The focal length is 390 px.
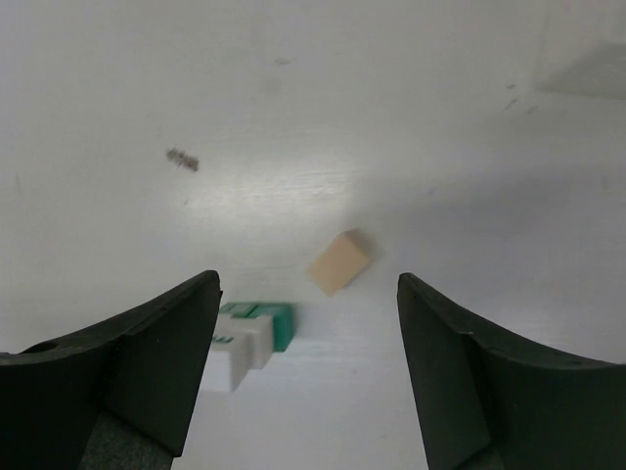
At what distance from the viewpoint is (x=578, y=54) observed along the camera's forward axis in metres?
0.203

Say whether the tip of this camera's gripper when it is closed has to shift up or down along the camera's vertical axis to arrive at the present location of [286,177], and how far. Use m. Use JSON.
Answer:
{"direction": "up", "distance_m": 0.063}

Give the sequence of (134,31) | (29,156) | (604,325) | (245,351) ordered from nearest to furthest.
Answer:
(245,351), (604,325), (134,31), (29,156)

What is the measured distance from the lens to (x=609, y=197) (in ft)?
0.874

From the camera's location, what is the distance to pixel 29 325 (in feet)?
1.246

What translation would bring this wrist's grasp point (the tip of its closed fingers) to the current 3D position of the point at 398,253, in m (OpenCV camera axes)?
(0.066, -0.003, 0.151)

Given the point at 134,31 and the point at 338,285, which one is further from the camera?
the point at 134,31

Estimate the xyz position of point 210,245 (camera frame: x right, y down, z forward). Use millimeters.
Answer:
(-95, 11, 329)

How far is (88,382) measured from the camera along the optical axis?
6.8cm

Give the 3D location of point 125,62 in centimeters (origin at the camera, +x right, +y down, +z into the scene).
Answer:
(-16.5, -14.2, 31.9)

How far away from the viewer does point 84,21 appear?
1.049ft

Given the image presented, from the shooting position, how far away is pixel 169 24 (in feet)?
1.006

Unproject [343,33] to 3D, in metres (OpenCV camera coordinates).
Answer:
(0.016, -0.147, 0.283)

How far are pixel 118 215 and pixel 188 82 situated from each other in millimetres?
133

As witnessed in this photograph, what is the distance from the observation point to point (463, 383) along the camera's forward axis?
0.266ft

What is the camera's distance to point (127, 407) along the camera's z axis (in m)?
0.082

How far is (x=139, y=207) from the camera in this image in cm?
33.7

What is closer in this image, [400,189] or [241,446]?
[400,189]

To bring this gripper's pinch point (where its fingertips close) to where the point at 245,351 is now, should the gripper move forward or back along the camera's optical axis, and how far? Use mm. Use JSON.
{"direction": "forward", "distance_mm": 109}

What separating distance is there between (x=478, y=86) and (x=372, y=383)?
24.5cm

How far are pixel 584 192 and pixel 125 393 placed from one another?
0.990 feet

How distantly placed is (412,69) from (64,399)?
28.2cm

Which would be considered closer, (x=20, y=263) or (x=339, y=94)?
(x=339, y=94)

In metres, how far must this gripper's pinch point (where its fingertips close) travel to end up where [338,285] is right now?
0.145

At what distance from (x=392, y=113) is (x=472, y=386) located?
9.52 inches

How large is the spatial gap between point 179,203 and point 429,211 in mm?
208

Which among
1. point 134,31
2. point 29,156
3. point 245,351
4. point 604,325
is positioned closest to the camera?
point 245,351
